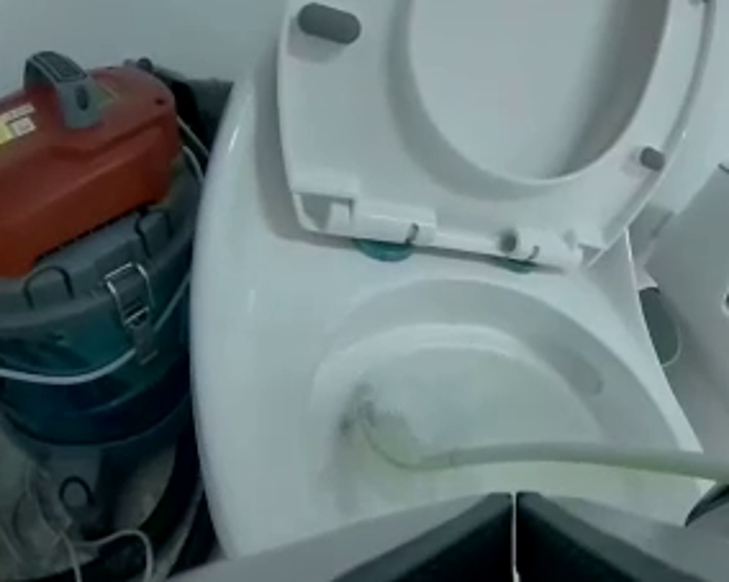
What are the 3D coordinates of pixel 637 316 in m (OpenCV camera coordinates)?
(0.292, 0.027, 0.347)

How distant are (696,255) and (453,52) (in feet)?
2.305

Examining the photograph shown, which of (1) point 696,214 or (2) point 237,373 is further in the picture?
(1) point 696,214

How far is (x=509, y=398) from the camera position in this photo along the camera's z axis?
15.48 inches

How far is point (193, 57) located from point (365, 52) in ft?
1.304

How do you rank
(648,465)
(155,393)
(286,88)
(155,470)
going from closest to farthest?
(648,465) → (286,88) → (155,393) → (155,470)

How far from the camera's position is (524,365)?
38.3 centimetres

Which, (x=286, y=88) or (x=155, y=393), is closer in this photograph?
(x=286, y=88)

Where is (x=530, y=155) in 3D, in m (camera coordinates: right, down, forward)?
(0.143, -0.128, 0.320)

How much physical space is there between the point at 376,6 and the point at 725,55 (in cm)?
86.3

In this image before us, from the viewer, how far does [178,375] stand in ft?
1.646

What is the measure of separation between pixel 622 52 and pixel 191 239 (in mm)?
470

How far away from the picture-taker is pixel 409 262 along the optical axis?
33.8 cm

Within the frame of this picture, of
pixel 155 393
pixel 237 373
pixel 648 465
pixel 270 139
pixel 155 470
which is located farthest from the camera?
pixel 155 470

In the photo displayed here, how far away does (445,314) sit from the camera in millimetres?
372

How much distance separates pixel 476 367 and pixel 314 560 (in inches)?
13.65

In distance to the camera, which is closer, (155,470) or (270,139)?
(270,139)

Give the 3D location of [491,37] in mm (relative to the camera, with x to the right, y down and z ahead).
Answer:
(85, -201, 262)

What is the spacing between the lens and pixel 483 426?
41.3 centimetres

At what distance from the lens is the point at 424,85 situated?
0.848 feet

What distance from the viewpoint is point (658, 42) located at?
0.806ft

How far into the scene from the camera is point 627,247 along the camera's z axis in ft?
1.193

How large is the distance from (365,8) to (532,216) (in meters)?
0.228
